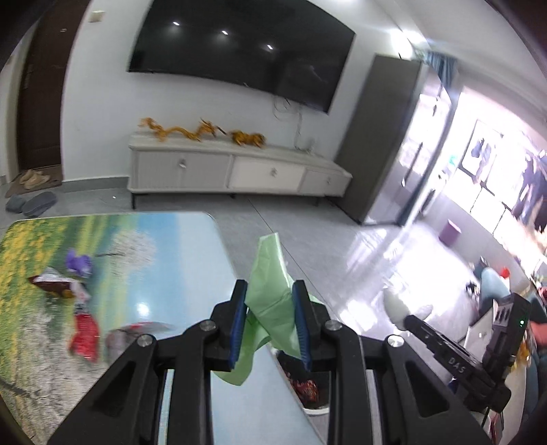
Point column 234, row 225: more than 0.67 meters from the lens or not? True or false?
true
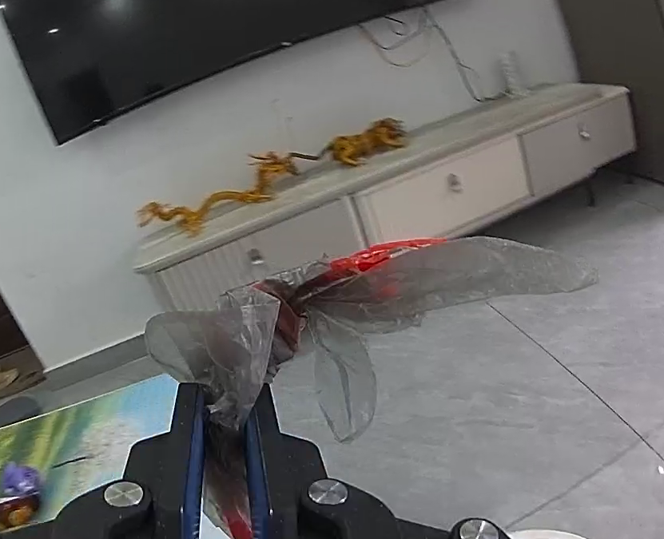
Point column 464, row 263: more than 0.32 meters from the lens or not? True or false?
false
